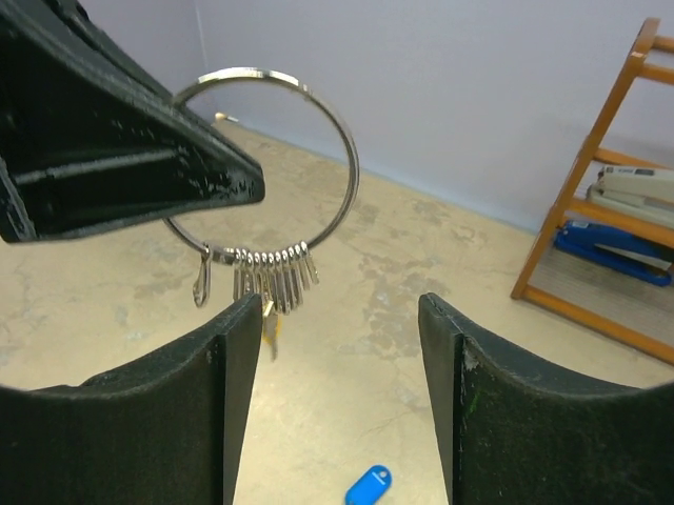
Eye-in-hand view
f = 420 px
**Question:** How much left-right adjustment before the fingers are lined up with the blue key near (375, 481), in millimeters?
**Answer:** 29 millimeters right, roughly.

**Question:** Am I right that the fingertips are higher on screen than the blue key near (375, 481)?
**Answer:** Yes.

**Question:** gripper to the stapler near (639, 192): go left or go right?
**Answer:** Right, as far as I can tell.

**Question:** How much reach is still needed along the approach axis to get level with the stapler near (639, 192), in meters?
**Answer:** 0.221 meters forward.

